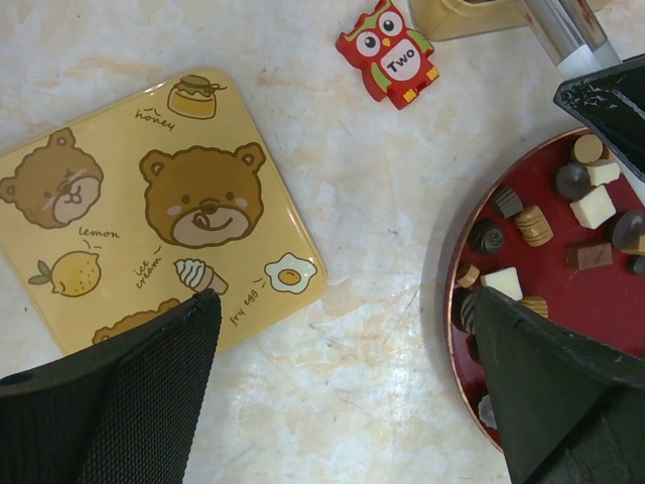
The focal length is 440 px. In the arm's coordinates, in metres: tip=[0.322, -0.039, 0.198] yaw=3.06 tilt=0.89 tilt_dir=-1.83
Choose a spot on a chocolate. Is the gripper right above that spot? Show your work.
Chocolate: at (594, 207)
Going straight down, the gripper lands at: (295, 268)
Gap right in the picture ≈ 0.243 m
Gap up in the picture ≈ 0.048 m
Picture right, in the arm's axes = (cos(yaw), sin(yaw)) = (cos(3.06), sin(3.06)) = (-0.997, 0.082)
Picture up, in the arm's axes = (-sin(yaw), cos(yaw)) = (-0.082, -0.997)
Move = gap right × picture right + gap up × picture up = 0.243 × (-0.997, 0.082) + 0.048 × (-0.082, -0.997) = (-0.246, -0.028) m
New position = tip + move = (0.322, -0.039) + (-0.246, -0.028) = (0.076, -0.067) m
Length of the move = √((-0.246)² + (-0.028)²) = 0.248 m
Lined up (within 0.02 m)? 0.248 ≥ 0.02, so no
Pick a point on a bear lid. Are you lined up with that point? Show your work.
Bear lid: at (144, 212)
Going straight down, the gripper lands at: (295, 268)
Gap right in the picture ≈ -0.102 m
Gap up in the picture ≈ 0.039 m
Picture right, in the arm's axes = (cos(yaw), sin(yaw)) = (cos(3.06), sin(3.06)) = (-0.997, 0.082)
Picture up, in the arm's axes = (-sin(yaw), cos(yaw)) = (-0.082, -0.997)
Move = gap right × picture right + gap up × picture up = -0.102 × (-0.997, 0.082) + 0.039 × (-0.082, -0.997) = (0.098, -0.047) m
New position = tip + move = (0.322, -0.039) + (0.098, -0.047) = (0.420, -0.086) m
Length of the move = √(0.098² + (-0.047)²) = 0.109 m
Lined up (within 0.02 m)? 0.109 ≥ 0.02, so no
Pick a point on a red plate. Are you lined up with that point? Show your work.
Red plate: at (618, 315)
Going straight down, the gripper lands at: (295, 268)
Gap right in the picture ≈ 0.290 m
Gap up in the picture ≈ -0.046 m
Picture right, in the arm's axes = (cos(yaw), sin(yaw)) = (cos(3.06), sin(3.06)) = (-0.997, 0.082)
Picture up, in the arm's axes = (-sin(yaw), cos(yaw)) = (-0.082, -0.997)
Move = gap right × picture right + gap up × picture up = 0.290 × (-0.997, 0.082) + (-0.046) × (-0.082, -0.997) = (-0.285, 0.070) m
New position = tip + move = (0.322, -0.039) + (-0.285, 0.070) = (0.037, 0.031) m
Length of the move = √((-0.285)² + 0.070²) = 0.293 m
Lined up (within 0.02 m)? 0.293 ≥ 0.02, so no
